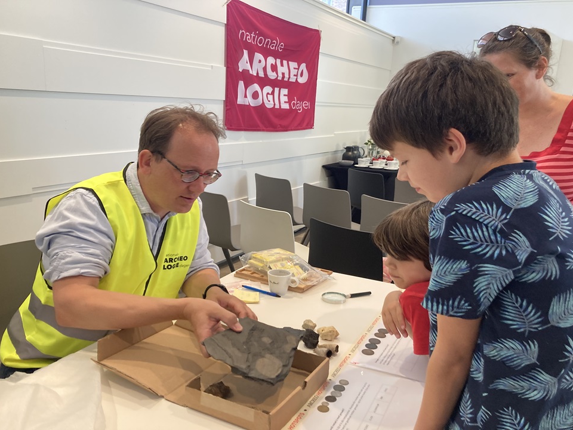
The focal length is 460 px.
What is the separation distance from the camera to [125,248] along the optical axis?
127 centimetres

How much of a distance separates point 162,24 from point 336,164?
9.27ft

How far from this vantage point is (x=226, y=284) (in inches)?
65.6

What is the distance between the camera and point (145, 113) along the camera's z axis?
9.95 feet

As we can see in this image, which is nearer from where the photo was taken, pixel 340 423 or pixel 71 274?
pixel 340 423

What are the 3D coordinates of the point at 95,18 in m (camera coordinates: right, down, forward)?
(-1.08, -1.11, 2.60)

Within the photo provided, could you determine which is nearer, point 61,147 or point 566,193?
point 566,193

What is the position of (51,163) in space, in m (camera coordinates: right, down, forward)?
(-1.28, -0.28, 2.49)

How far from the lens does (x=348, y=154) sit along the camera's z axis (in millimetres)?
5504

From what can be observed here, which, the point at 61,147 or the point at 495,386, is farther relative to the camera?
the point at 61,147

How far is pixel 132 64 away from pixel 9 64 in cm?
76

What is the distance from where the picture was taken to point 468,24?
6.06 m

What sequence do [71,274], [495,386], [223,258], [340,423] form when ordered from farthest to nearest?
[223,258] > [71,274] > [340,423] > [495,386]

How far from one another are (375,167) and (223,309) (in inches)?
165

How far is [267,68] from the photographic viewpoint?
402 centimetres

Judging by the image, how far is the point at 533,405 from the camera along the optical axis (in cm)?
72

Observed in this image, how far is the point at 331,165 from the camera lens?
5.33 metres

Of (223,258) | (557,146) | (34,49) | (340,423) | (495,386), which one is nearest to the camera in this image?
(495,386)

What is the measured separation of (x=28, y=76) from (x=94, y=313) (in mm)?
1739

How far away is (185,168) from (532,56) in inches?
45.1

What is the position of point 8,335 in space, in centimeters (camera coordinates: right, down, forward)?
(-82, 36, 135)

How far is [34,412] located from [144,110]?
7.91ft

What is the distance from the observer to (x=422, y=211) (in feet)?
3.75
